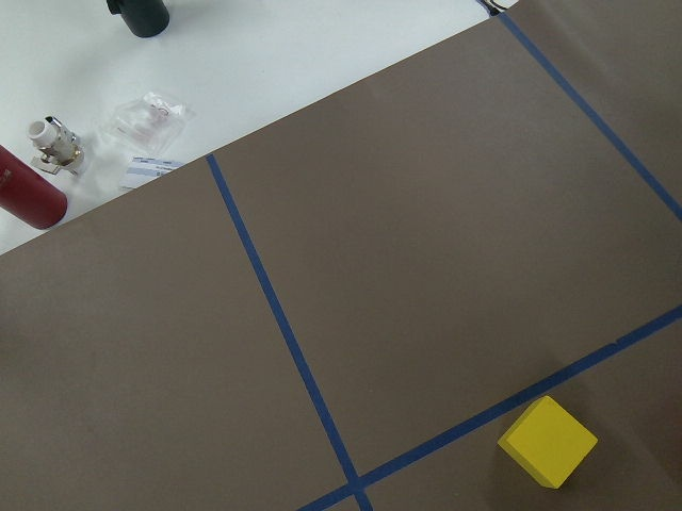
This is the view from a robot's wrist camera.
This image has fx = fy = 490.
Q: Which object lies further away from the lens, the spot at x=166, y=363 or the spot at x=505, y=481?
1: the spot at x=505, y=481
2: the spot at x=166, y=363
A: 2: the spot at x=166, y=363
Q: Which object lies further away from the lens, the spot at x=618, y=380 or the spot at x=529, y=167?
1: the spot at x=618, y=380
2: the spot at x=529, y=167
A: 2: the spot at x=529, y=167
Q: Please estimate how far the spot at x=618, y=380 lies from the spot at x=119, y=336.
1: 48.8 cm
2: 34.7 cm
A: 1: 48.8 cm
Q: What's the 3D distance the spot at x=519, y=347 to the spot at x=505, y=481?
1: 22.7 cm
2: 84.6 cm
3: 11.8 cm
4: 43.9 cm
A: 3: 11.8 cm
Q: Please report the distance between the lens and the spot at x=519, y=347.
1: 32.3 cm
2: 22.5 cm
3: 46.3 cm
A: 3: 46.3 cm
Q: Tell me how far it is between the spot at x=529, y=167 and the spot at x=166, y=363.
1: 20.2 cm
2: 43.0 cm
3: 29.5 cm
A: 2: 43.0 cm
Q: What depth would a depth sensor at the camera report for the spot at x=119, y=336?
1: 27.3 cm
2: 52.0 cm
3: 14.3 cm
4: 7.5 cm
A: 2: 52.0 cm
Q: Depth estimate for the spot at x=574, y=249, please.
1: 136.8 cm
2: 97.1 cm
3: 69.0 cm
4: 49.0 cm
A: 4: 49.0 cm
